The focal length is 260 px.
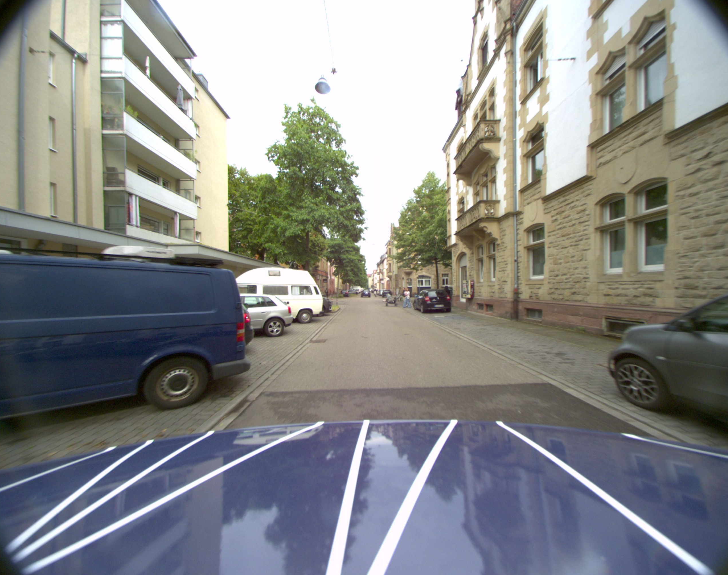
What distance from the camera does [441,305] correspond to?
1473 cm

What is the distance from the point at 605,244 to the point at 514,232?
13.2 feet

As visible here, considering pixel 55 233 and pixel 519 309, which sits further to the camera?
pixel 519 309

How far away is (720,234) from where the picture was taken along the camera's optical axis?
181 inches

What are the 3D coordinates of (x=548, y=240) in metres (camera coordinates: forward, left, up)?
(9.03, -6.47, 1.63)

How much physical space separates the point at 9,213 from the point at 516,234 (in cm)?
1652

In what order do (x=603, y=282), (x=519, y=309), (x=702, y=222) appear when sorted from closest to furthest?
(x=702, y=222) < (x=603, y=282) < (x=519, y=309)

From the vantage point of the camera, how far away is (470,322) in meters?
11.1

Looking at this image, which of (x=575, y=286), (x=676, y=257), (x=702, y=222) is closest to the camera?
(x=702, y=222)

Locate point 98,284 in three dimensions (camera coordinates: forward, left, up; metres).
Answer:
(3.03, 3.06, 0.03)

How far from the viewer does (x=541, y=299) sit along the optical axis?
943cm

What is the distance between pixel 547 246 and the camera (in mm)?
9013

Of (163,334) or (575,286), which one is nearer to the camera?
(163,334)

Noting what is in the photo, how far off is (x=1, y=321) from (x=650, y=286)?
10.5 meters

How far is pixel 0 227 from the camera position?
19.9 feet

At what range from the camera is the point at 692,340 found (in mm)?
2542

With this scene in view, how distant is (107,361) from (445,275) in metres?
45.7

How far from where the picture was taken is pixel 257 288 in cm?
1081

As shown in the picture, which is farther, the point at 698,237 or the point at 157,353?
the point at 698,237

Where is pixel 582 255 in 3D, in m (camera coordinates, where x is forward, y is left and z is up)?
(7.55, -6.44, 0.93)

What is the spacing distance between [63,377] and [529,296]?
12.2 meters

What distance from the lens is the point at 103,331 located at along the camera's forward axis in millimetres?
2957

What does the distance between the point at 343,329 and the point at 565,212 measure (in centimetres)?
886
